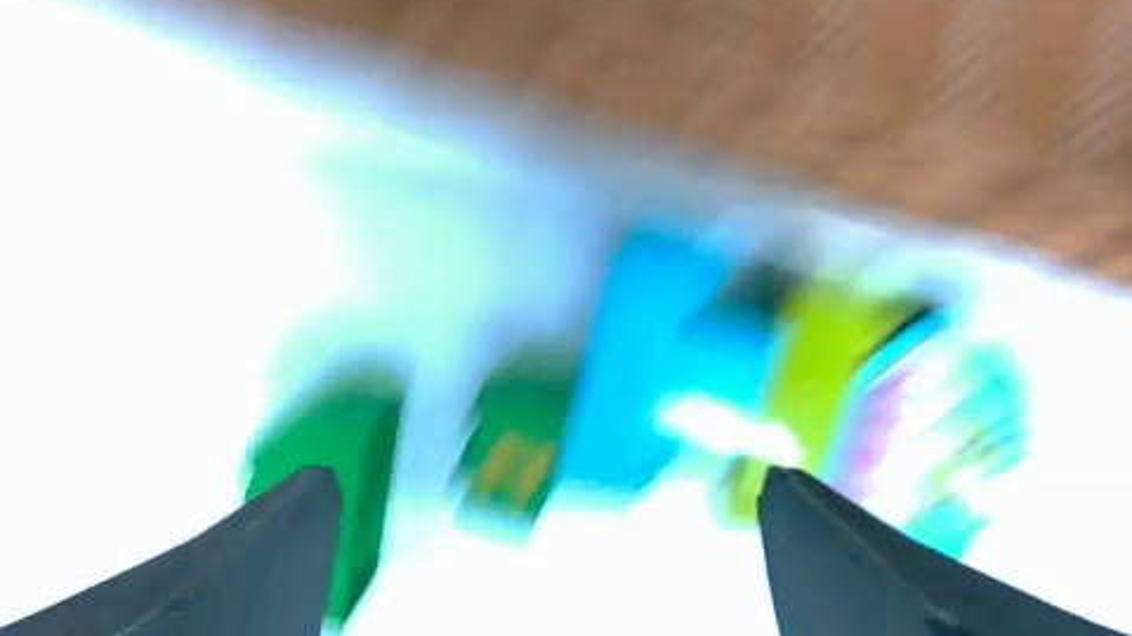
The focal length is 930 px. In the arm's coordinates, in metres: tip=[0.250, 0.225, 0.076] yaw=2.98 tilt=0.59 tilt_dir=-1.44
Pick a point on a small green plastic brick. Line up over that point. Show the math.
Small green plastic brick: pixel (345, 429)
Where the gripper would land: (600, 374)
Error right in the picture ≈ -0.062 m
Error up in the picture ≈ -0.018 m
Picture right, in the arm's axes = (cos(yaw), sin(yaw)) = (cos(2.98), sin(2.98)) = (-0.987, 0.161)
Picture up, in the arm's axes = (-sin(yaw), cos(yaw)) = (-0.161, -0.987)
Move = error right × picture right + error up × picture up = -0.062 × (-0.987, 0.161) + (-0.018) × (-0.161, -0.987) = (0.064, 0.008) m
Goal = tip + move = (0.250, 0.225) + (0.064, 0.008) = (0.314, 0.233) m
Length of the move = √(0.064² + 0.008²) = 0.064 m
Lined up to begin with (within 0.02 m)? 0.064 ≥ 0.02, so no
